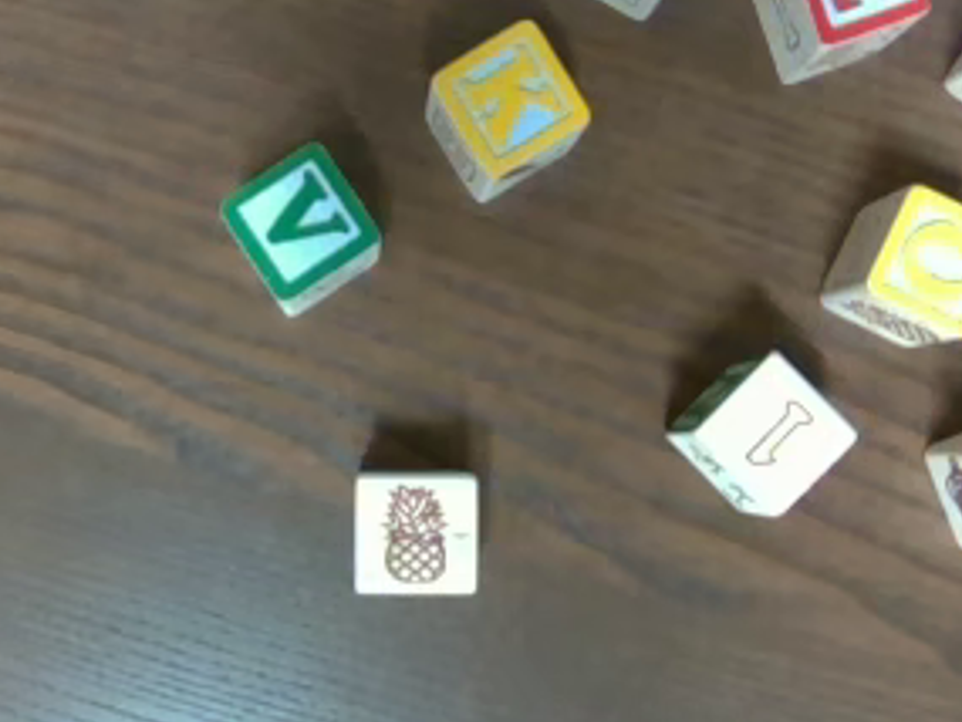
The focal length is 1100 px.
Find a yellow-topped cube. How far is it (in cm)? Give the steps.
Pixel: (508, 106)
Edges: (446, 148), (566, 73)
Size in pixels = √((566 - 446)² + (148 - 73)²) = 142 px
True size ≈ 3.4 cm
Distance = focal length · true size / size in pixels = 1100 · 3.4 / 142 = 26.3 cm
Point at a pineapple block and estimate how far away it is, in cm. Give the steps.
Pixel: (416, 511)
Edges: (356, 534), (477, 534)
Size in pixels = 477 - 356 = 121 px
True size ≈ 3.0 cm
Distance = focal length · true size / size in pixels = 1100 · 3.0 / 121 = 27.3 cm
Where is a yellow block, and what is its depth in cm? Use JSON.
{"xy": [950, 247], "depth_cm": 27.0}
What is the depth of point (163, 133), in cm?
30.3
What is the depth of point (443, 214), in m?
0.30
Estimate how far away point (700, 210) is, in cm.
30.1
